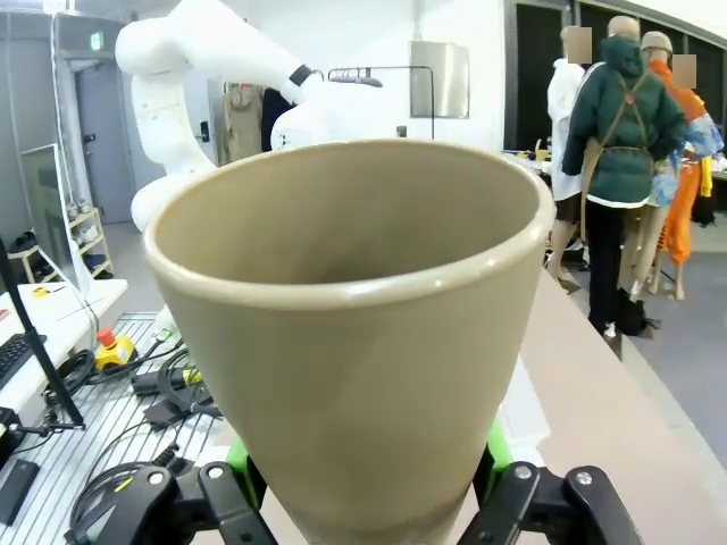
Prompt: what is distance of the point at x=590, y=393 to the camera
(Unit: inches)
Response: 19.9

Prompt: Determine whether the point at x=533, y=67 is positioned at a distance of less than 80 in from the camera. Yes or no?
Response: no

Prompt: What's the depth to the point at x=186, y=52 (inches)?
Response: 21.0

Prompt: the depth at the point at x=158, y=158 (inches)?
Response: 28.3

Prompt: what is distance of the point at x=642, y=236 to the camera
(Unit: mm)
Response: 1842

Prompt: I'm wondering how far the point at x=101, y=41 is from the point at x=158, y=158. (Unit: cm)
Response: 370.1

